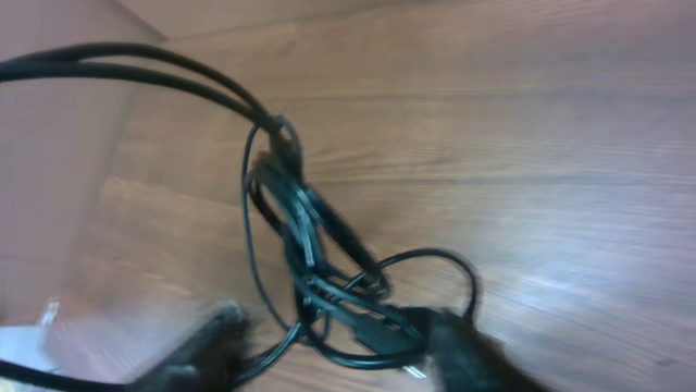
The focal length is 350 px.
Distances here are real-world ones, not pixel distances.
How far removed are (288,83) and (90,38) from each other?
0.565m

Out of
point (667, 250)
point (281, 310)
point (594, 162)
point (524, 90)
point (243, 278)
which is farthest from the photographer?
point (243, 278)

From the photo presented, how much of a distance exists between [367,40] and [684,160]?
43.6 cm

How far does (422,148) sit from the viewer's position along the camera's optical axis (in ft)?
1.558

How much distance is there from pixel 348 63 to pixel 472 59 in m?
0.202

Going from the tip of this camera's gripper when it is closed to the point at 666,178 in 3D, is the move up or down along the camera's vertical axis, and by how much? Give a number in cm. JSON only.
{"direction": "up", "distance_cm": 5.1}

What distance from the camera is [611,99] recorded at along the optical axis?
0.380m

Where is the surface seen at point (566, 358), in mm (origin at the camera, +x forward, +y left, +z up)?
(339, -214, -159)

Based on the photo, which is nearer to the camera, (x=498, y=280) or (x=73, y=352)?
(x=498, y=280)

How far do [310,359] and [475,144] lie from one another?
0.355 metres

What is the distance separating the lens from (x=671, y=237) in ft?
1.066

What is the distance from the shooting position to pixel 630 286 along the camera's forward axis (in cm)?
33.0

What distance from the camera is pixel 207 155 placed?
70.2 cm

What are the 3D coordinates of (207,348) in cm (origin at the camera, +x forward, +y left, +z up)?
(6.7, 2.7, -3.0)

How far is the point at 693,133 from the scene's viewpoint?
0.338 meters

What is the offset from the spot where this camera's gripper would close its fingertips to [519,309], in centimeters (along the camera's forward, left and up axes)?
(27.4, -18.4, -8.7)

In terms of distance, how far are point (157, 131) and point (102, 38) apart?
0.924 feet

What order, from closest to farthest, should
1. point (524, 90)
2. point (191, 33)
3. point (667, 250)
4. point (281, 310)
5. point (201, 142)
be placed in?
point (667, 250) → point (524, 90) → point (281, 310) → point (201, 142) → point (191, 33)

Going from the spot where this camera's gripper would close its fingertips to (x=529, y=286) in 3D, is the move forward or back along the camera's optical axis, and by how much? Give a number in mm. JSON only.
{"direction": "forward", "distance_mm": 276}

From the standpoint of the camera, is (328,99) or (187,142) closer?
(328,99)

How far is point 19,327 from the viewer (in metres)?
0.796

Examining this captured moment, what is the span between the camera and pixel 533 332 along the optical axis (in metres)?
0.357

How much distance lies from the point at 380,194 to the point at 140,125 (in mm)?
689

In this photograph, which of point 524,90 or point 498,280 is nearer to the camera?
point 498,280

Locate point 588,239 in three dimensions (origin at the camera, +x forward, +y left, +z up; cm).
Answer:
(35.6, -24.8, -4.6)

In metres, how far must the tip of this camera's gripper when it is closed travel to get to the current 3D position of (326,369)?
0.410

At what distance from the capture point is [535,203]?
0.389 meters
